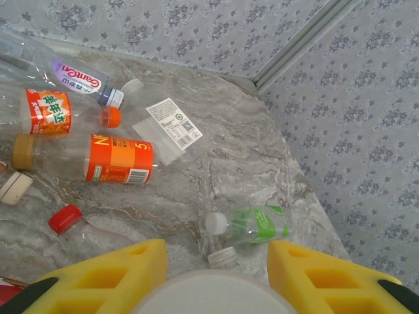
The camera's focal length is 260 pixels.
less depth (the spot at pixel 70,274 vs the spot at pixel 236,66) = the spot at pixel 70,274
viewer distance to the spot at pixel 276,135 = 68.8 cm
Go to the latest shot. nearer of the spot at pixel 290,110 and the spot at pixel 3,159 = the spot at pixel 3,159
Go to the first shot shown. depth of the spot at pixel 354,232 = 65.3 cm
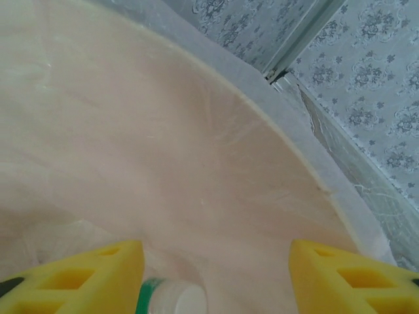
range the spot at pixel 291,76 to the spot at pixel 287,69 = 2.1 cm
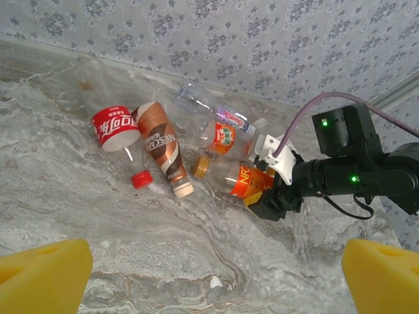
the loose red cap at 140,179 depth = 38.0 cm
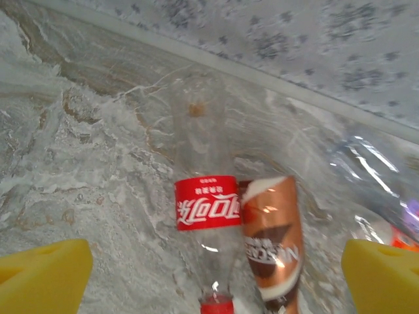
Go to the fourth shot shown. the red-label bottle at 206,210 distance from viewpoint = 22.1 cm
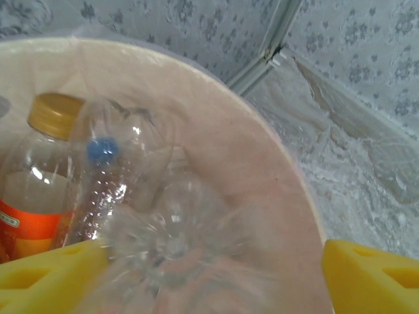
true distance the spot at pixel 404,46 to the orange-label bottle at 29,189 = 58.3 cm
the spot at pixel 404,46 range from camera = 44.9 cm
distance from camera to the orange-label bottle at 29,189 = 18.1 cm
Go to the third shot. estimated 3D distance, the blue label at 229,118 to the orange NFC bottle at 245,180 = 13.8 cm
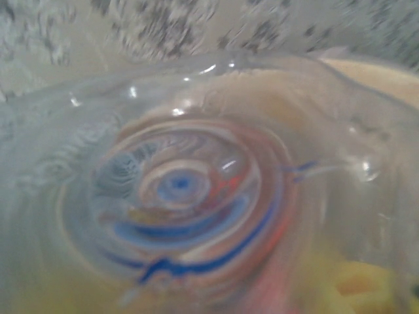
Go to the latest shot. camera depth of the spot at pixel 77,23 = 11.9 cm
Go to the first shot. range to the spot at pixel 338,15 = 63.1 cm
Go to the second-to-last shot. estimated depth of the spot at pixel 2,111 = 17.7 cm
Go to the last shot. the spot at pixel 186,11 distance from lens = 14.6 cm
